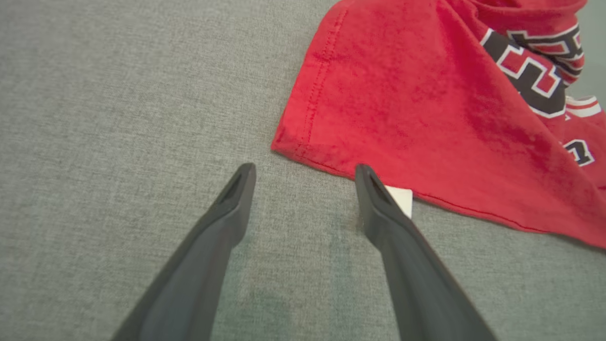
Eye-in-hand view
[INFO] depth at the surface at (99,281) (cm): 10.2
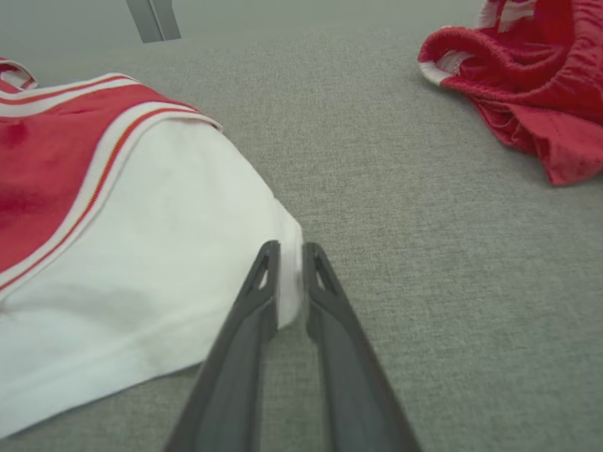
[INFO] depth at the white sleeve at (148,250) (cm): 12.4
